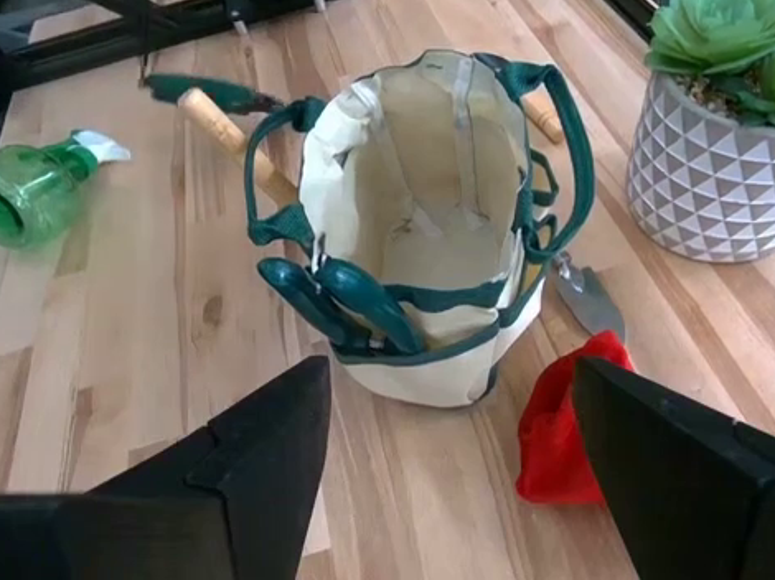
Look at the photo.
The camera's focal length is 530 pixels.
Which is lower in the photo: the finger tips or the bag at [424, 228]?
The finger tips

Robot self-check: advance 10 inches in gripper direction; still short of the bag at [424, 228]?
Yep

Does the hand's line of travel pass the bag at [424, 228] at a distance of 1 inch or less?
Nope

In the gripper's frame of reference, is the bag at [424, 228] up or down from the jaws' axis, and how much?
Down by 2.3 inches

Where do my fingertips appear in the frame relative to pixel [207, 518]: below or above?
Above

